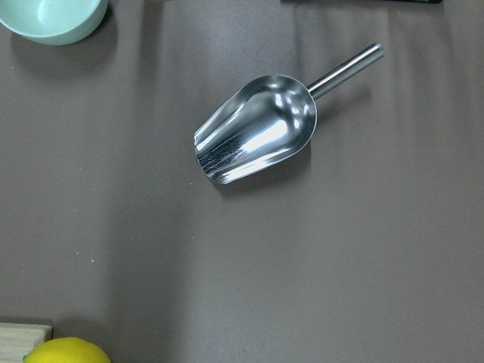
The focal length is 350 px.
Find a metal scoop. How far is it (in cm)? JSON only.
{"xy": [266, 122], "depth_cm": 39.6}
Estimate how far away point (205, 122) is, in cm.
42.6
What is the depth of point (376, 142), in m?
0.422
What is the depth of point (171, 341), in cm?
38.9
